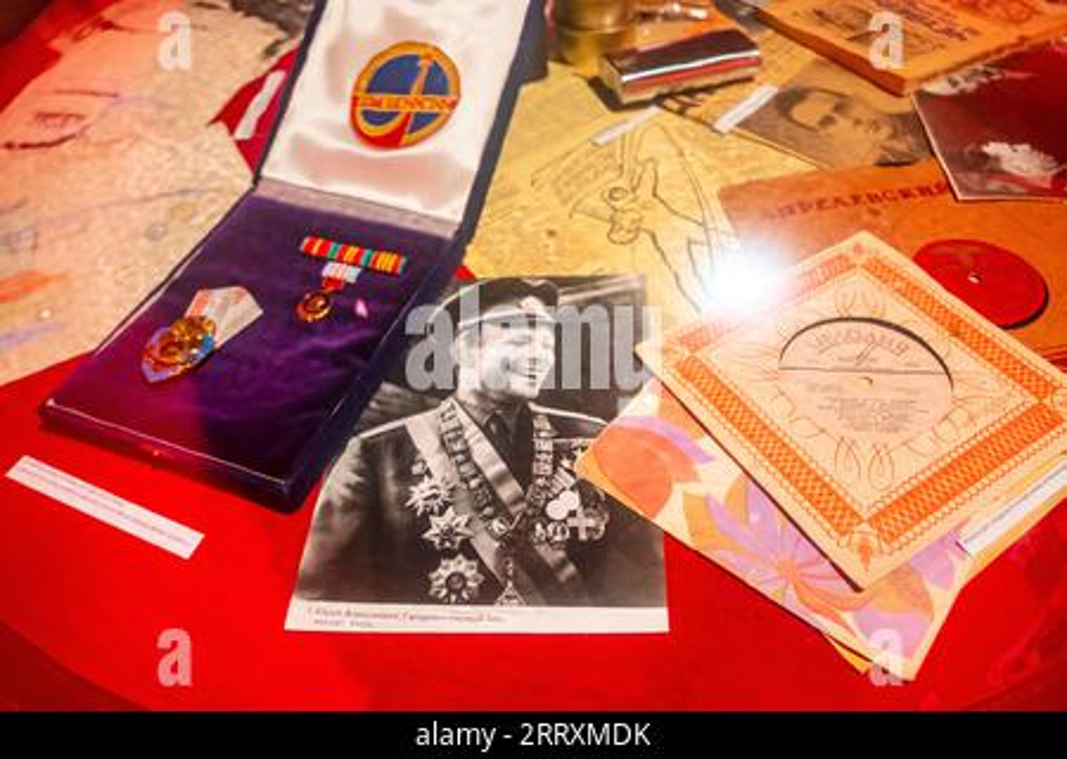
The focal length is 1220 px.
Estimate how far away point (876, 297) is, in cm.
71.5
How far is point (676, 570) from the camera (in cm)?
62.7
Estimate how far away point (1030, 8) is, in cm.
89.8
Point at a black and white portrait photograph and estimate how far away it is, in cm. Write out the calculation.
Pixel: (492, 475)
Endpoints: (397, 627), (615, 276)
Apparent span = sqrt((615 - 397)^2 + (627 - 276)^2) = 413 px
True span ≈ 22.5 cm
Depth = focal length * true span / apparent span = 1220 * 22.5 / 413 = 66.5 cm
